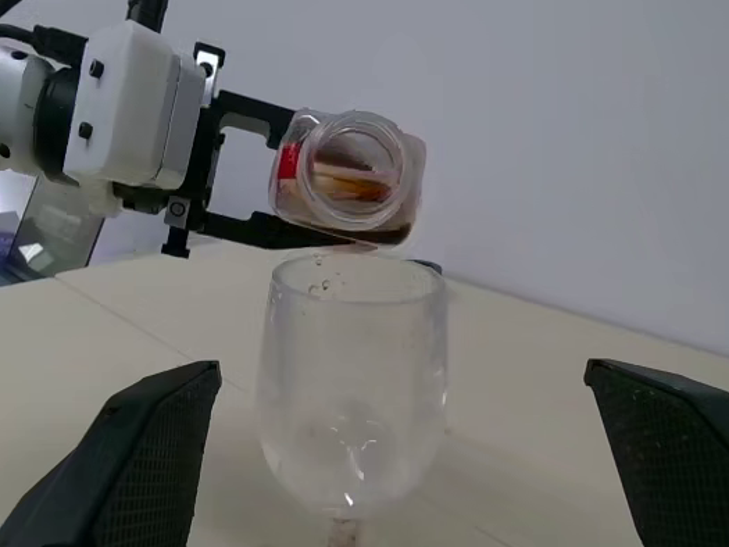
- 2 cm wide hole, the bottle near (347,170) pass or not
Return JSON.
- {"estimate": false}
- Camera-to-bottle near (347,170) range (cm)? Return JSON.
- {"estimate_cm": 18.9}
